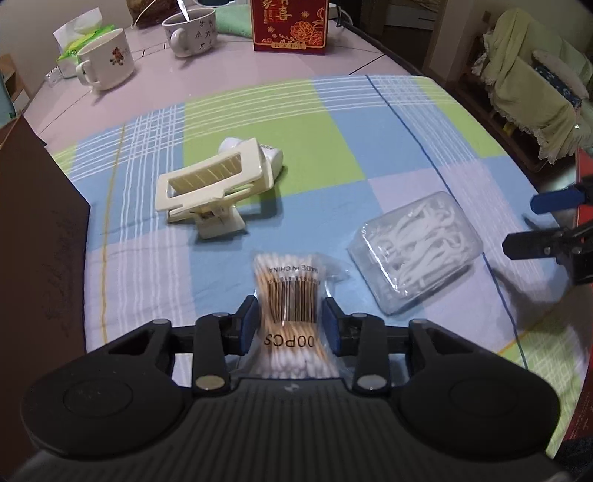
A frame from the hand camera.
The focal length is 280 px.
1. Point (503,79) vs the checked cloth at (241,104), which is nearer the lens?
the checked cloth at (241,104)
2. Please determine how far apart the checked cloth at (241,104) and point (186,134) are. Roughly is fine.
0.07 meters
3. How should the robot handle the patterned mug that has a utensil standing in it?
It should keep the mug upright and grip it gently, so that neither the utensil nor any contents spill.
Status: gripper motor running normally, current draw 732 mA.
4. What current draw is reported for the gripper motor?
732 mA
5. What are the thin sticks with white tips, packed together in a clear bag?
Cotton swabs
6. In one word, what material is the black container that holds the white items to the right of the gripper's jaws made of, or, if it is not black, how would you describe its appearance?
Transparent
7. Which is the far one, the spot at (272,154) or the red carton at (289,22)?
the red carton
8. Is the cream clip at (211,185) more distant from the camera than 0.4 meters?
no
